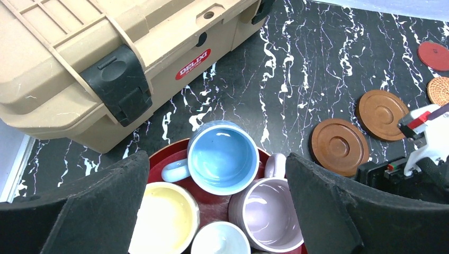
In photo terms, if a rope tied to the tan toolbox near (101, 56) is pulled rightwards, does the tan toolbox near (101, 56) move away from the centre or toward the centre?
Answer: toward the centre
If grasping right here misses the mauve mug near (261, 209), should the retry be further to the right or left in the camera view?
Answer: right
Imagine arms parked at each side of the frame. Which arm, right or left, would need to stretch less to reach the tan toolbox near (101, 56)?
Answer: left
